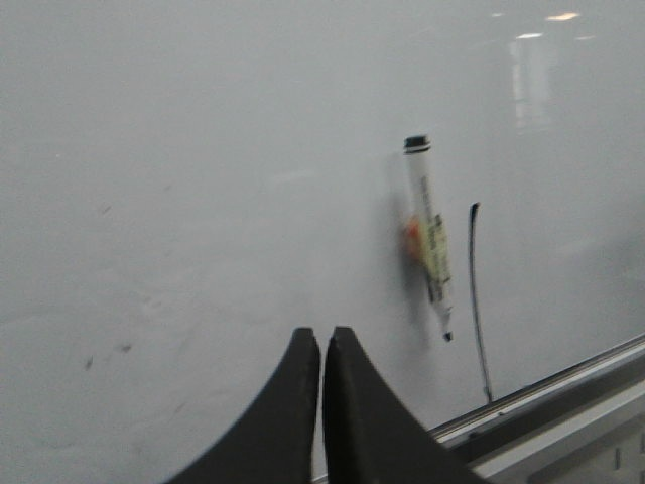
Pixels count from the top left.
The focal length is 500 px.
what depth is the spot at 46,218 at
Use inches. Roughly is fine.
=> 9 in
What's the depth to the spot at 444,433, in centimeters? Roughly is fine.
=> 36 cm
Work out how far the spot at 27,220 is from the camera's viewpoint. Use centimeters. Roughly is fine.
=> 23 cm
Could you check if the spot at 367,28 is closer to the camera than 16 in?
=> Yes
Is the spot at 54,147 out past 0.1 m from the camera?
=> Yes
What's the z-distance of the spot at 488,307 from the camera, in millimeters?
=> 370 mm
